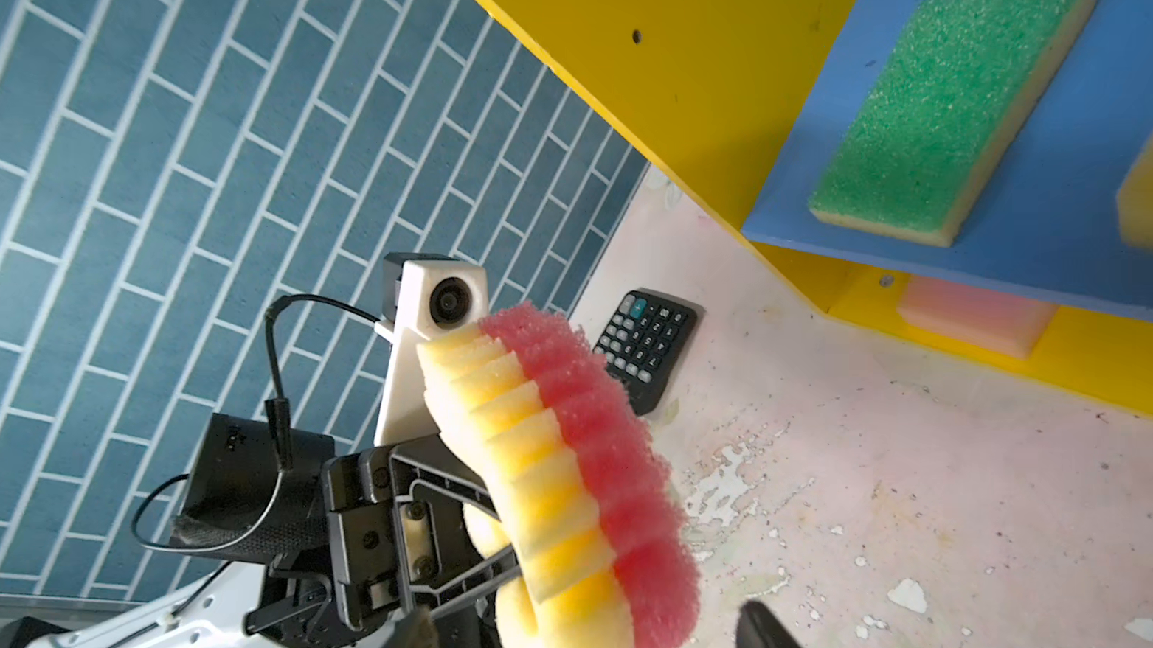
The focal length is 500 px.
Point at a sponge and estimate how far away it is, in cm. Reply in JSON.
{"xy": [986, 37], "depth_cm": 22.8}
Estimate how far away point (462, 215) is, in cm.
64.5
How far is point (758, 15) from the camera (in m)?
0.286
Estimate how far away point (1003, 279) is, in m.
0.209
